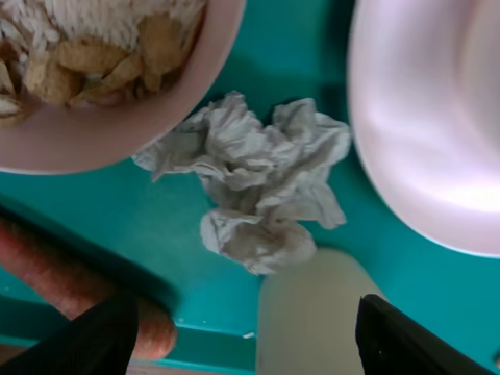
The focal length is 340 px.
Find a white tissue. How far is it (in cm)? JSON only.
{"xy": [260, 165], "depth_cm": 12.7}
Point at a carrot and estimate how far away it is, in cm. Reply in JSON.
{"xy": [61, 279], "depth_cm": 15.3}
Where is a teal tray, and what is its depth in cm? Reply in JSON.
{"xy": [464, 293], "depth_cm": 19.9}
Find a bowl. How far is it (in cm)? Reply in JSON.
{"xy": [66, 141], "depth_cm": 10.9}
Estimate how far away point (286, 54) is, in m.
0.136
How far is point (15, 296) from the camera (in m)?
0.177
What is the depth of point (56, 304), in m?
0.154
